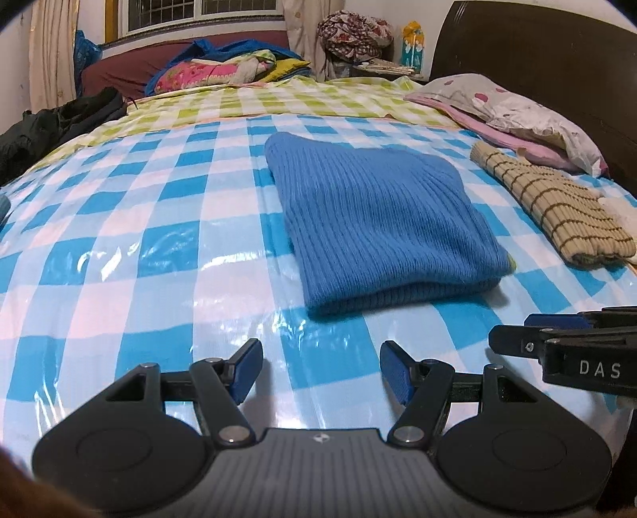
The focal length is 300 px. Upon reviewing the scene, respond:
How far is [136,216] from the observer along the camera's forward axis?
25.9 cm

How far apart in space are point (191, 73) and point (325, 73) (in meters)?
0.93

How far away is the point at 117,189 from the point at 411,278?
0.36m

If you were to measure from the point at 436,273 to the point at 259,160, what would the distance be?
0.947 feet

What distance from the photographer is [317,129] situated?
1.692 feet

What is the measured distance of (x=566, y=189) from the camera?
1.061 feet

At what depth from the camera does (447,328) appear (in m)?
0.19

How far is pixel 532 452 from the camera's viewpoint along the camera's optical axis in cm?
4.4

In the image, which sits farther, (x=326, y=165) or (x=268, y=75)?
(x=268, y=75)

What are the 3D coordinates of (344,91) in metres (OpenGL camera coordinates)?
(0.079, 0.613, -0.847)

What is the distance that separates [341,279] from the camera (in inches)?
7.13

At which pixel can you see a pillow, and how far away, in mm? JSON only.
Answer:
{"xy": [529, 116], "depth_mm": 553}

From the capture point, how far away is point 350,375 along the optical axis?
16.5 centimetres

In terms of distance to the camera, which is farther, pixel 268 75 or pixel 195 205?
pixel 268 75

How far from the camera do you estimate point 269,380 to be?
0.519 ft

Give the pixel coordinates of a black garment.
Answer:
[51,124]

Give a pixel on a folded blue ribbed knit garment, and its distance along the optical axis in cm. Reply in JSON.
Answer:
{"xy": [378, 223], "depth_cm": 21.0}

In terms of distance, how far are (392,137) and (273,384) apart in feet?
1.75

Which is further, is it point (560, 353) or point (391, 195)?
point (391, 195)

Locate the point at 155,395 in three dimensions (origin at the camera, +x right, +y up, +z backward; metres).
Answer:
(-0.047, -0.034, -0.070)

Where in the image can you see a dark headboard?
[557, 60]
